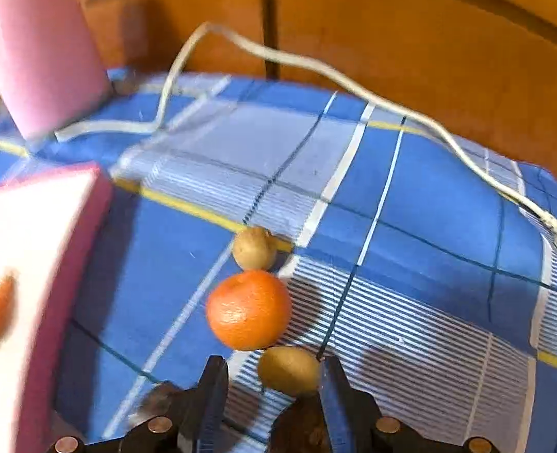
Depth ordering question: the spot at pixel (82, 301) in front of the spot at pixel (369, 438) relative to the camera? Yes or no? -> No
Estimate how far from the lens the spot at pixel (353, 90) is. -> 29.2 centimetres
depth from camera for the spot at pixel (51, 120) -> 30.4 centimetres
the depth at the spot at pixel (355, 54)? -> 31.2 centimetres
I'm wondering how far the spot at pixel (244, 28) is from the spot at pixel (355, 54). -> 13.9 centimetres
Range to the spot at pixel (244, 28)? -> 33.9 centimetres
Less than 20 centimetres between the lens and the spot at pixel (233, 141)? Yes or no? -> No
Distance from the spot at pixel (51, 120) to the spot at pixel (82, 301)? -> 27.5 centimetres
